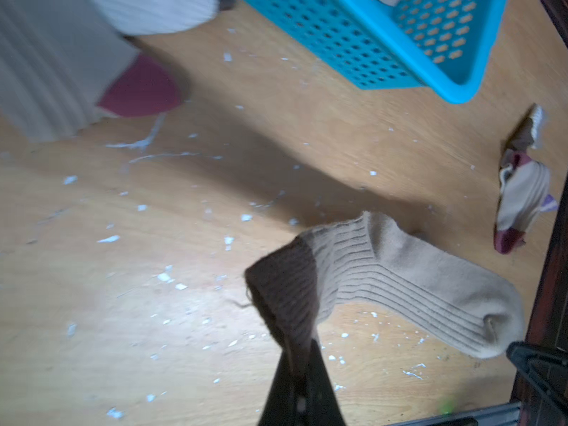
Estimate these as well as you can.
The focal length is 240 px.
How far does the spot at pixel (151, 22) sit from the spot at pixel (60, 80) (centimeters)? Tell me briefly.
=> Estimated: 6.8 cm.
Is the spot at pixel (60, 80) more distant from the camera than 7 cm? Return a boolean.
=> true
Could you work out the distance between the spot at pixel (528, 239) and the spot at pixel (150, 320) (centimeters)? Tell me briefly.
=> About 69.5 cm, straight-line.
